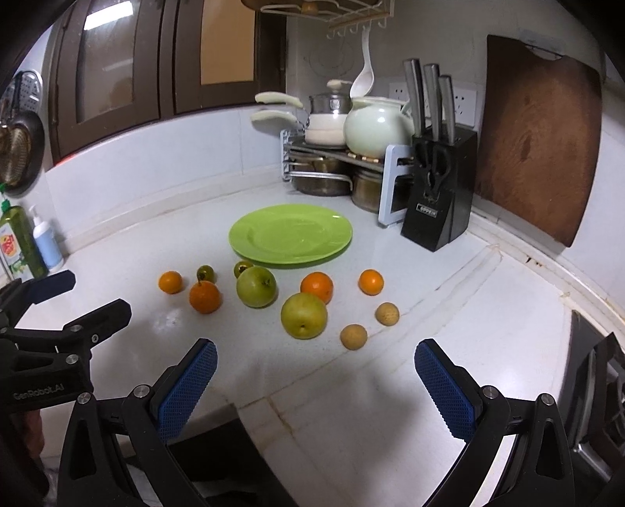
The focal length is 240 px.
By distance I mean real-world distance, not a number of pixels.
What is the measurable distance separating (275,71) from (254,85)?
3.43 inches

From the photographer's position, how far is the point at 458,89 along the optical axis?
35.7cm

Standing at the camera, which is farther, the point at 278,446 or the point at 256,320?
the point at 256,320

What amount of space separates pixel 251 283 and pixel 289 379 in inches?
4.58

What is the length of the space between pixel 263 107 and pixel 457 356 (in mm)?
732

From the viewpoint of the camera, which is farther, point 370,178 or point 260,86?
point 260,86

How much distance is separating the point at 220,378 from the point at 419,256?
0.356 m

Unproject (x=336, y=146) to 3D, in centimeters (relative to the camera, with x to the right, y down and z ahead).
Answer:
(5.0, -29.4, 52.9)

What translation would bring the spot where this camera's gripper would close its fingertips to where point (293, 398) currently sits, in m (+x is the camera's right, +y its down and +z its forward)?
(-0.021, 0.085, 0.071)

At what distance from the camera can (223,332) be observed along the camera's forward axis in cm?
25.9

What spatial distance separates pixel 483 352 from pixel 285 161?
0.577 metres

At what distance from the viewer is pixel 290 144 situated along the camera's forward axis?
611 millimetres

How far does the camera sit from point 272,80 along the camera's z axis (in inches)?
22.99

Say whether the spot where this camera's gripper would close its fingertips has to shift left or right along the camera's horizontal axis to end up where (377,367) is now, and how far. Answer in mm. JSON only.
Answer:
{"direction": "right", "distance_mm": 63}

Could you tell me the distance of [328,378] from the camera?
8.61 inches

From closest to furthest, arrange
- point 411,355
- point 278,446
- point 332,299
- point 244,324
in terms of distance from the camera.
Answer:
point 278,446 → point 411,355 → point 244,324 → point 332,299

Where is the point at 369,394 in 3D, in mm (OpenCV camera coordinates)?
(51, 121, 202)

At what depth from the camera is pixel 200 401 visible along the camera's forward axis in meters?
0.187

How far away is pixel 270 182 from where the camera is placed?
0.701m

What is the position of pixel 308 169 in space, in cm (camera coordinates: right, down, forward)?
(-1.7, -24.8, 56.8)

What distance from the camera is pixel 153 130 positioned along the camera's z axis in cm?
43.2

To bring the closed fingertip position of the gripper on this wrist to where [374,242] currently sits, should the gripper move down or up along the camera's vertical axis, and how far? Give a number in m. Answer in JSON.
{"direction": "up", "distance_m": 0.083}

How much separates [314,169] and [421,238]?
31.5 cm

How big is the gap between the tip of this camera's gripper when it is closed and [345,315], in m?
0.162

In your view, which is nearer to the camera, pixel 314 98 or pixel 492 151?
pixel 492 151

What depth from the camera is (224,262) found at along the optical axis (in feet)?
1.221

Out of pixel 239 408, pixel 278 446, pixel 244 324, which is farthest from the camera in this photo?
pixel 244 324
